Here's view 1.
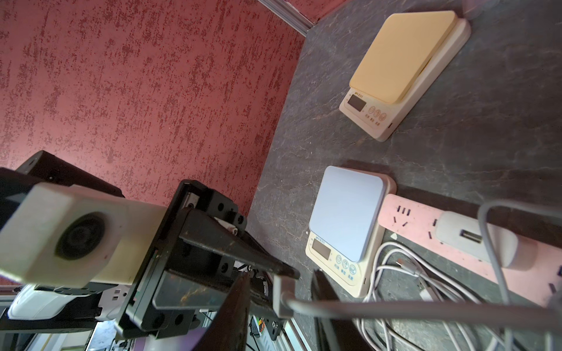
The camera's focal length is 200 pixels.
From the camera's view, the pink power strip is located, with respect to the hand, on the right.
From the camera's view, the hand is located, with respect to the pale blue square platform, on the left.
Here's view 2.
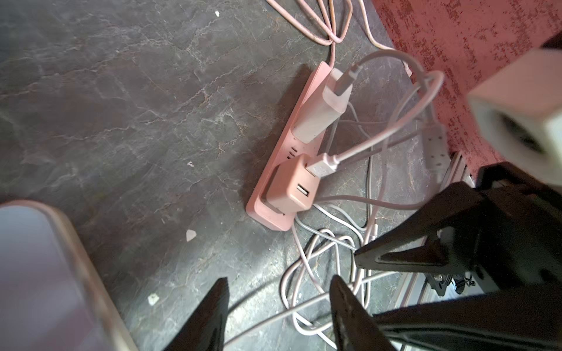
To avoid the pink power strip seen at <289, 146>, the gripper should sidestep left.
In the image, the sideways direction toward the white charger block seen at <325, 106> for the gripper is right.
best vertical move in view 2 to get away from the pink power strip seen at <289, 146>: down
